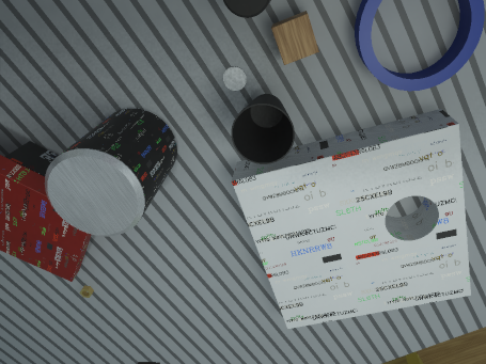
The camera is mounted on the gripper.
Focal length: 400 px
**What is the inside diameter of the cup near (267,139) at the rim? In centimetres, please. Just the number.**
4.8

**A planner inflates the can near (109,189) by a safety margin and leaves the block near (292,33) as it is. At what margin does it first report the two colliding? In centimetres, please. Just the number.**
12.4

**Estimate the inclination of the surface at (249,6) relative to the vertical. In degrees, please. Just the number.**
90

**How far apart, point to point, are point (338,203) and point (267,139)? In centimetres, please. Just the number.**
8.7

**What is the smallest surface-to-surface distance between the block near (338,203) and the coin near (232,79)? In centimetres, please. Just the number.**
6.6

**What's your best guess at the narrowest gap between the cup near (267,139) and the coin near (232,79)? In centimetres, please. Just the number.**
1.4

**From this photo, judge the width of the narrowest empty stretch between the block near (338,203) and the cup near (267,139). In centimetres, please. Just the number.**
1.9

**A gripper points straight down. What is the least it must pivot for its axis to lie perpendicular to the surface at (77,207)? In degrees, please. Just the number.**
0

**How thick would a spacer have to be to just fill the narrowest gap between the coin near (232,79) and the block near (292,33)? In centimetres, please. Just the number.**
3.6

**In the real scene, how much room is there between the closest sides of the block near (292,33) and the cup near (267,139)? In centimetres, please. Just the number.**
2.8

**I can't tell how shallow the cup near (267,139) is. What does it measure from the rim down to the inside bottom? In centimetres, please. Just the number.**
6.2

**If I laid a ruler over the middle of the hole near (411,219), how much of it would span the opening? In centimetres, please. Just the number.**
4.9

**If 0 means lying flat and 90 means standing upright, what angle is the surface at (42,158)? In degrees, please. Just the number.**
90

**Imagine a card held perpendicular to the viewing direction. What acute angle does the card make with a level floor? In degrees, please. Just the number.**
27

